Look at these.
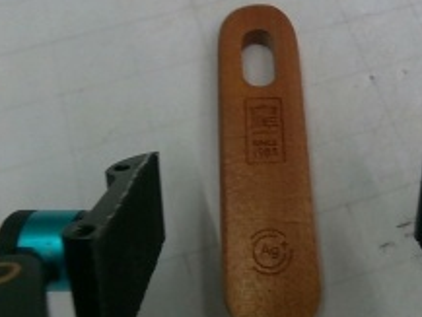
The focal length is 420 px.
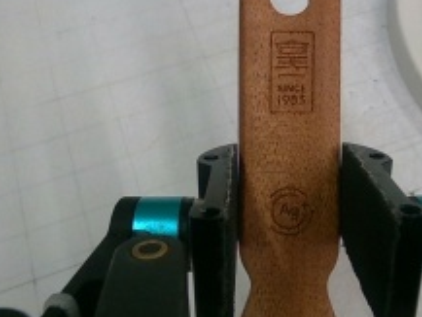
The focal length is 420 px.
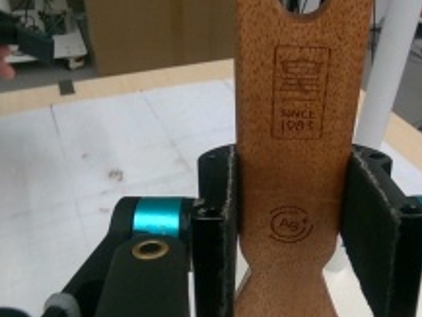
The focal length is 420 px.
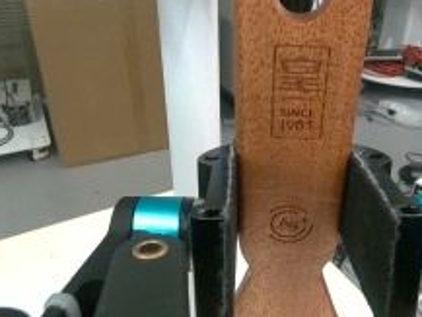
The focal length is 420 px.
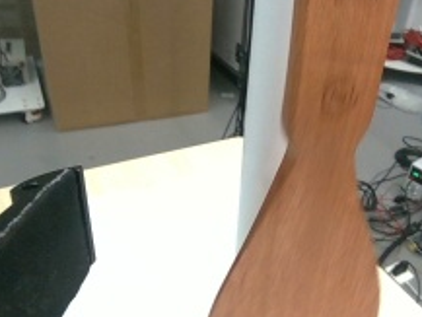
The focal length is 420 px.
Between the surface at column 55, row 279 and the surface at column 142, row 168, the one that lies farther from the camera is the surface at column 142, row 168.
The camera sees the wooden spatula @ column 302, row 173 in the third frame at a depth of 9 cm.
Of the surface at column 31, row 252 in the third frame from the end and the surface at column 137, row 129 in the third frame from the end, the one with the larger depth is the surface at column 137, row 129 in the third frame from the end.
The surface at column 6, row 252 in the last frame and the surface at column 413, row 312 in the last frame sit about 50 cm from each other.
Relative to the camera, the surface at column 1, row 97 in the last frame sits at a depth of 206 cm.
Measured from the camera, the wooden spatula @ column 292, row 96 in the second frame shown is 9 cm away.
